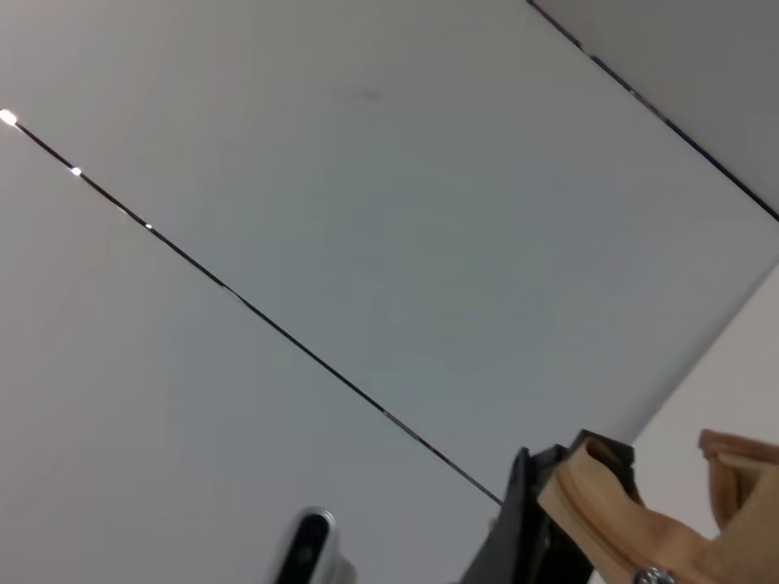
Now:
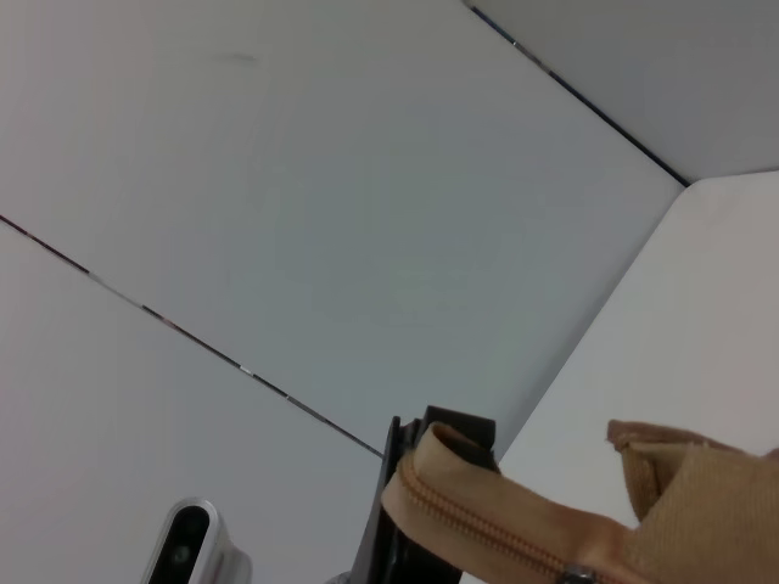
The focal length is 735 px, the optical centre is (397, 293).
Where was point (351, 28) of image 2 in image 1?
[474, 71]
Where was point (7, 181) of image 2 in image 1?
[156, 194]
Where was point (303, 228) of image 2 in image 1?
[413, 254]
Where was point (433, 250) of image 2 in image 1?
[536, 284]
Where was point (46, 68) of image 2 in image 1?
[199, 96]
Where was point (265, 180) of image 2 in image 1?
[382, 207]
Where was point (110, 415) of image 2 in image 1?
[222, 413]
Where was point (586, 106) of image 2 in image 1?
[700, 155]
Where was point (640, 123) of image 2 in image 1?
[756, 174]
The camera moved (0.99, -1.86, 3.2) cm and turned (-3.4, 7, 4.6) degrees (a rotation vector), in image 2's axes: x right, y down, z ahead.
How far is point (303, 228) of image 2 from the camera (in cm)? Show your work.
In image 1: (413, 254)
Lens distortion: small
With the camera's turn undone = (413, 254) rotated by (3.4, -7, -4.6) degrees = (318, 212)
Disparity in y = 212 - 228 = -16 px
Pixels from centre = 212 - 293 = -81 px
Depth = (focal length × move down - pixels from centre × move ahead) / disparity = (735 × (-1.86) - (-81) × 3.2) / (-16) = (-1367.1 - (-259.2)) / (-16) = -1107.9 / (-16) = 69.2 cm
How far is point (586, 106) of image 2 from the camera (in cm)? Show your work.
In image 1: (700, 155)
Lens distortion: small
With the camera's turn undone = (700, 155) rotated by (3.4, -7, -4.6) degrees = (590, 96)
Disparity in y = 96 - 106 = -10 px
Pixels from centre = 96 - 293 = -197 px
Depth = (focal length × move down - pixels from centre × move ahead) / disparity = (735 × (-1.86) - (-197) × 3.2) / (-10) = (-1367.1 - (-630.4)) / (-10) = -736.7 / (-10) = 73.7 cm
